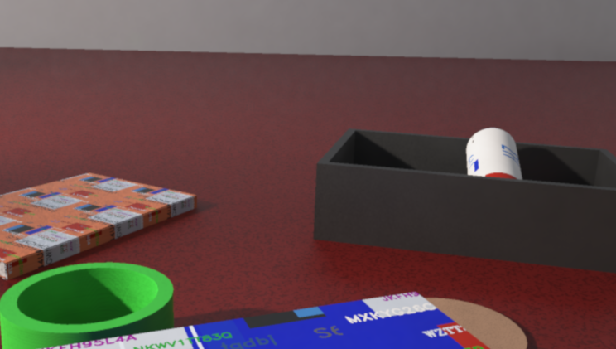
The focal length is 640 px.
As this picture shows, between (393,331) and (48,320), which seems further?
(48,320)

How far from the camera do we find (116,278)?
407 millimetres

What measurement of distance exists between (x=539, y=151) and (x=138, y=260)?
464 millimetres

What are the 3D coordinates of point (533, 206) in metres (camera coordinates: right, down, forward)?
(0.200, 0.029, 0.560)

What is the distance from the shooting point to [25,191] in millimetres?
680

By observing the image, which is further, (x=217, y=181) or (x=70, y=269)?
(x=217, y=181)

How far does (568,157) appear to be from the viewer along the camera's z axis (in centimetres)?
72.7

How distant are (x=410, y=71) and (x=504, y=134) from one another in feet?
6.384

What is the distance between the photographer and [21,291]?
36.8 centimetres

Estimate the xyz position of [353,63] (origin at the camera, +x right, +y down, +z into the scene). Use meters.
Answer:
(0.208, -0.502, 2.881)

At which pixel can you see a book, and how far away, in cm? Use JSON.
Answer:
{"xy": [64, 220], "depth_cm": 59.3}

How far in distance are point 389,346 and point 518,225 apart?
12.29 inches

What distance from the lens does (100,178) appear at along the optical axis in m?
0.740

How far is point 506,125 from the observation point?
1.339 metres

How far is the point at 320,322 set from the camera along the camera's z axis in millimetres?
315

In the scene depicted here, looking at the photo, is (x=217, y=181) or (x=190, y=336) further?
(x=217, y=181)

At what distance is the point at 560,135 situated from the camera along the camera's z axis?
49.13 inches

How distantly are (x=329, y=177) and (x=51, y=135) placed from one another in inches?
24.40
